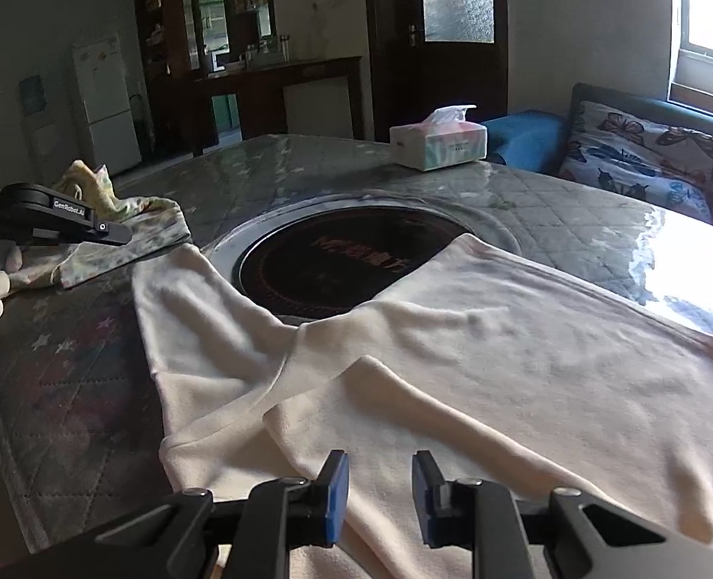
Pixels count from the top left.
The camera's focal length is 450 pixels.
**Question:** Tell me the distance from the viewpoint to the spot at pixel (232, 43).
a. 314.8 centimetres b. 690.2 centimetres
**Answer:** a

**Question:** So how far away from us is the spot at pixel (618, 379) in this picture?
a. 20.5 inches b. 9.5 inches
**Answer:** b

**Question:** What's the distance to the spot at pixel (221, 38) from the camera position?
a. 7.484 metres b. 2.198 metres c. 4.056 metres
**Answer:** c

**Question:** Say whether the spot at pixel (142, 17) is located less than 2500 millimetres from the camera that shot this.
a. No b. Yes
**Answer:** a

